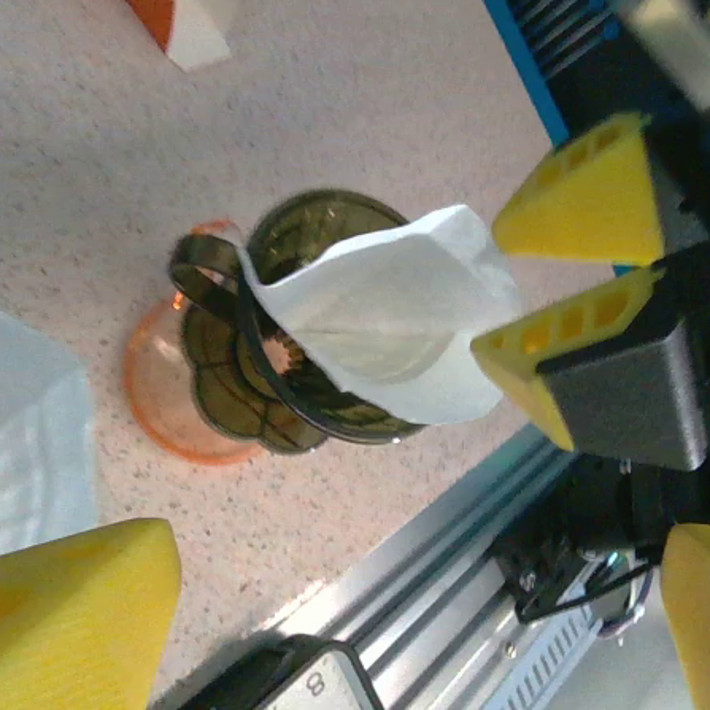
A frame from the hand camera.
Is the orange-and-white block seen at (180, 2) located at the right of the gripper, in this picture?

Nope

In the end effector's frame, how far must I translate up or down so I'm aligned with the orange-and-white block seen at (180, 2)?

Up by 8.0 cm

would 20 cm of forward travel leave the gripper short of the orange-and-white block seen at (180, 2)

Yep

